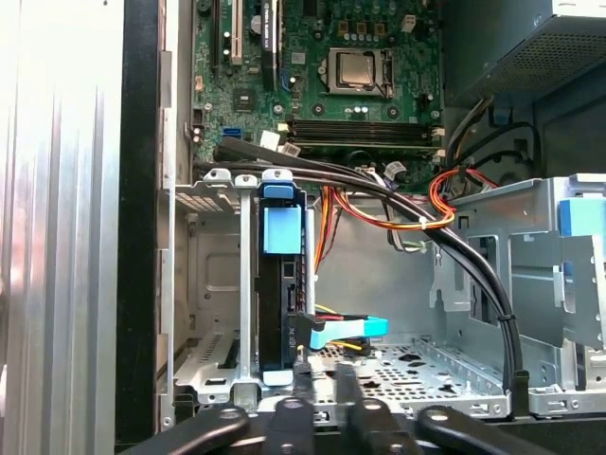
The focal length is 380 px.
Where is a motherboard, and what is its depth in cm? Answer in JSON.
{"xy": [337, 76], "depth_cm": 36.2}
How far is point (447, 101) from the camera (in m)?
0.381
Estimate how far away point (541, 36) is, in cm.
26.0
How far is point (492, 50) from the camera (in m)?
0.302
